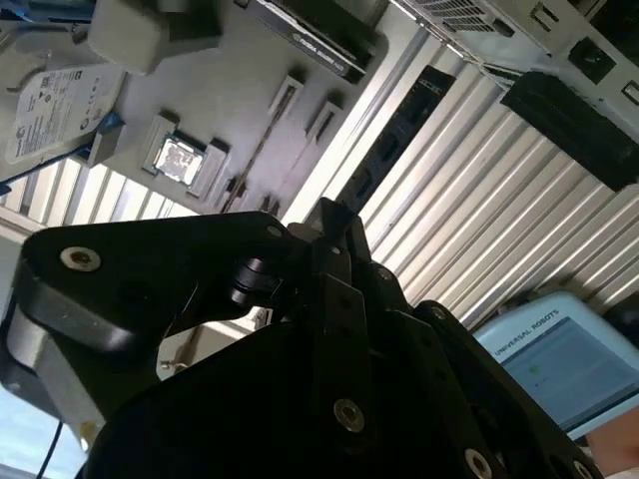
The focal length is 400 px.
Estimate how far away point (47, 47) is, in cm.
20.8
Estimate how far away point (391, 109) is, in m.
0.33
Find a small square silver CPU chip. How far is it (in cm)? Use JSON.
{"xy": [178, 160], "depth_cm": 33.7}
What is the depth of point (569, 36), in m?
0.15
